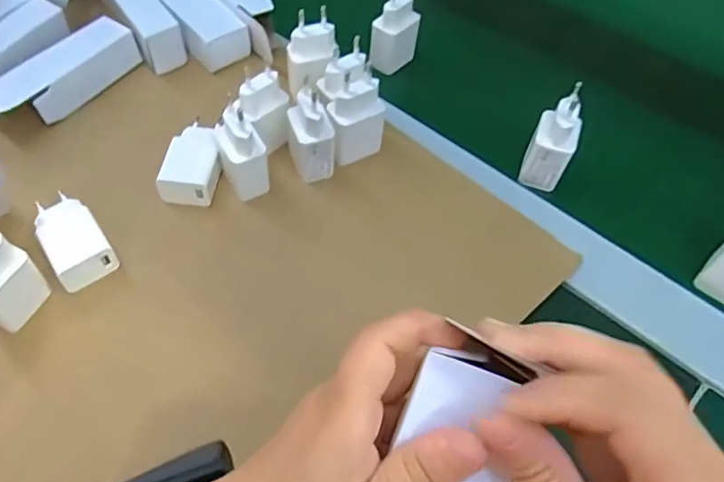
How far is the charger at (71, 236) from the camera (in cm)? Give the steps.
Endpoints: (58, 191), (105, 276)
Real size ≈ 6.8 cm
Size in the image = sqrt((105 - 58)^2 + (276 - 191)^2) = 97 px
Focal length ≈ 570 px
Depth = focal length * real size / size in the image = 570 * 6.8 / 97 = 40.0 cm
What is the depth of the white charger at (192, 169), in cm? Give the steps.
Endpoints: (195, 121), (195, 206)
Real size ≈ 6.5 cm
Size in the image = 206 - 121 = 85 px
Depth = focal length * real size / size in the image = 570 * 6.5 / 85 = 43.6 cm
